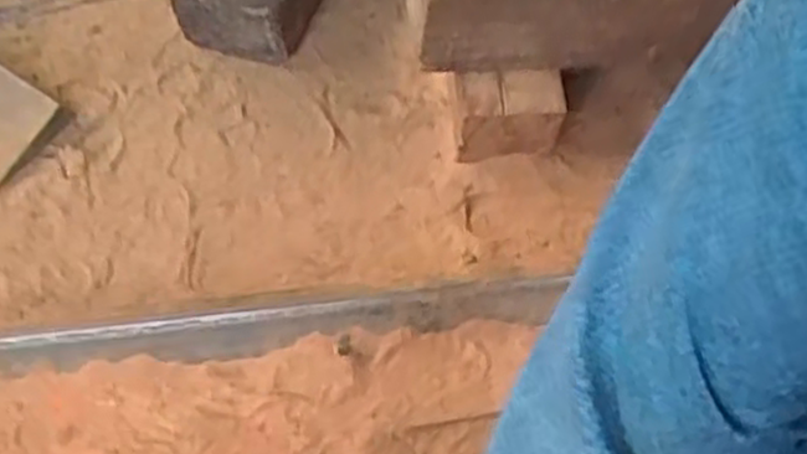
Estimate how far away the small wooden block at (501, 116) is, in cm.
141.5
